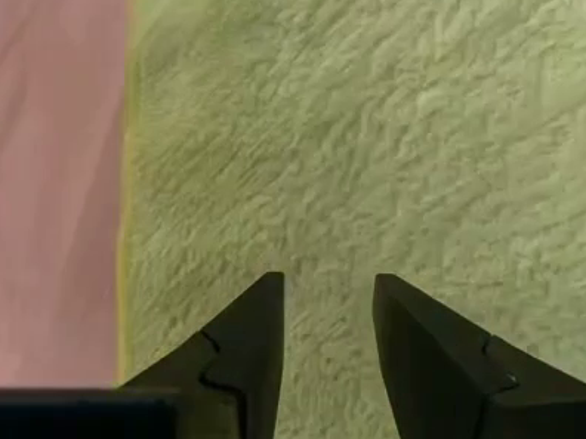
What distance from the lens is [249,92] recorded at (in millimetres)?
127

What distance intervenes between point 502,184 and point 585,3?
52 mm

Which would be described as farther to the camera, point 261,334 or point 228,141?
point 228,141

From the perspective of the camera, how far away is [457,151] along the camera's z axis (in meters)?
0.122

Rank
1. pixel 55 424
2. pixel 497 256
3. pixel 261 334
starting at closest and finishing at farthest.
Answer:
pixel 55 424
pixel 261 334
pixel 497 256

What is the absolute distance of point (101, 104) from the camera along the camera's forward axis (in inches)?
5.10

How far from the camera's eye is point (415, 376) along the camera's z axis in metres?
0.081

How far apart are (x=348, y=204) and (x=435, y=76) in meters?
0.040

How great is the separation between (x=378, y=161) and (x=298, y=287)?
0.039 metres

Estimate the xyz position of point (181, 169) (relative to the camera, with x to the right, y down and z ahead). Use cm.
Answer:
(-3.0, -1.3, 12.7)

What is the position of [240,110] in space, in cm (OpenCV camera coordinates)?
(-1.4, -2.9, 12.7)

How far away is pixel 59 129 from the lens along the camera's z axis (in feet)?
0.427

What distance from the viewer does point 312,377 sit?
0.123 m

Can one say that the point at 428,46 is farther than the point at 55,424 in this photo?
Yes

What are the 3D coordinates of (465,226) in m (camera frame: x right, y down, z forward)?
(0.044, 0.002, 0.122)

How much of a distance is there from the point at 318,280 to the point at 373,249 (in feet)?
0.053

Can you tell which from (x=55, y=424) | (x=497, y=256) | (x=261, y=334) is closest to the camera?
(x=55, y=424)

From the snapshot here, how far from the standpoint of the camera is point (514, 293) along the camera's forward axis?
4.74 inches

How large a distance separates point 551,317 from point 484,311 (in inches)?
0.65

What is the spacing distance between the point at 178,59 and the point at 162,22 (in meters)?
0.011

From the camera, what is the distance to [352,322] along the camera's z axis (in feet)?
0.404

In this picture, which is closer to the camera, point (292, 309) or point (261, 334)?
point (261, 334)

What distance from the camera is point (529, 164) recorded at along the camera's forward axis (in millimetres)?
121
